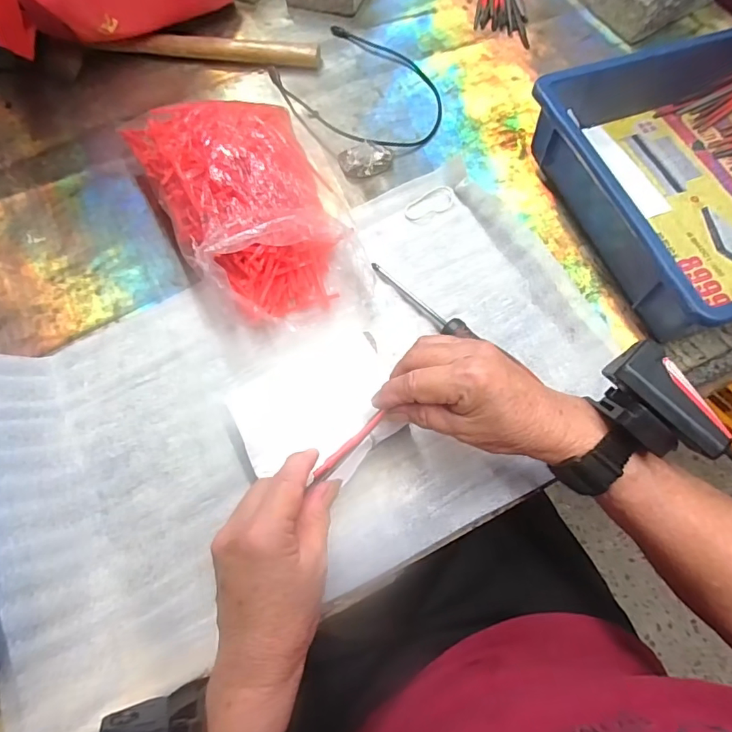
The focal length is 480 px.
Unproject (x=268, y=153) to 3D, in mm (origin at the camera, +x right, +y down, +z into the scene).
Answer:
(-88, -191, 429)

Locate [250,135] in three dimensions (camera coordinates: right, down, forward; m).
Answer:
(-0.106, -0.211, 0.434)

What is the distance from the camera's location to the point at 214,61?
0.581 m

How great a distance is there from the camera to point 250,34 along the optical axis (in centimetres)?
60.9

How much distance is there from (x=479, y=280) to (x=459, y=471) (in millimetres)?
186

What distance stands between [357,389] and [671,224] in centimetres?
35.8

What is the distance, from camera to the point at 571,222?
48.0cm

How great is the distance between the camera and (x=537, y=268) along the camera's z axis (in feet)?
1.482

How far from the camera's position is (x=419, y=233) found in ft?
1.581

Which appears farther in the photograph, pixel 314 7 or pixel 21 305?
pixel 314 7

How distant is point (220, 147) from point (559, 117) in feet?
1.015

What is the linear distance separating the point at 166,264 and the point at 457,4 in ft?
1.692

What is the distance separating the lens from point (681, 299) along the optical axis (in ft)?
1.209

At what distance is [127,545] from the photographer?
1.211ft

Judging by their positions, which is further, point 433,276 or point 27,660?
point 433,276

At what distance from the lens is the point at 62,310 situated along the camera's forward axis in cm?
45.4

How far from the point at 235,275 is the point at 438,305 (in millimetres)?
192

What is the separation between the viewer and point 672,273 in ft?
1.223

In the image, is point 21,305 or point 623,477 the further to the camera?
point 21,305

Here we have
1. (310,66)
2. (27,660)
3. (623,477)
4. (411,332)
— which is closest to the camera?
(623,477)

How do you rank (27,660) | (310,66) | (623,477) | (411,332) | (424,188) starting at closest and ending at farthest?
(623,477) < (27,660) < (411,332) < (424,188) < (310,66)

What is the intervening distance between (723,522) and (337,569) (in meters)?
0.242

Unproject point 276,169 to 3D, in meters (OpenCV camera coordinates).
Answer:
(-0.080, -0.175, 0.425)
